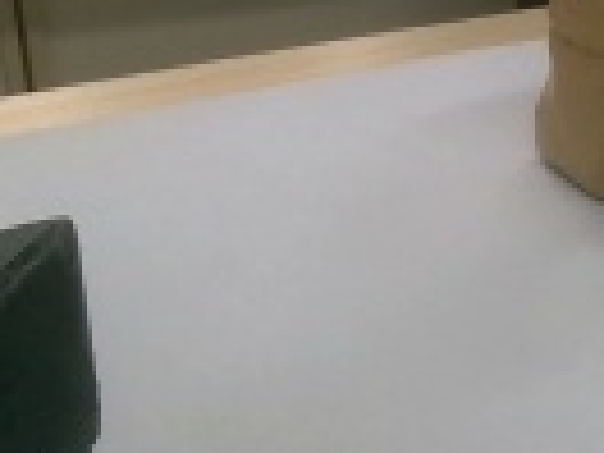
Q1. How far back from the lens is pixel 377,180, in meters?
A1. Close to 0.38 m.

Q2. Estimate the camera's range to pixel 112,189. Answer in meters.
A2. Close to 0.38 m.

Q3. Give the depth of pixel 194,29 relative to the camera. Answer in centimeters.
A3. Depth: 160 cm.

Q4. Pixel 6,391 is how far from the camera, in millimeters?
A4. Roughly 79 mm.

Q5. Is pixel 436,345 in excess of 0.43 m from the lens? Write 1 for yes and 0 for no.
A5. 0

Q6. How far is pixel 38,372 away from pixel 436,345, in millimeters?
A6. Just about 212 mm.

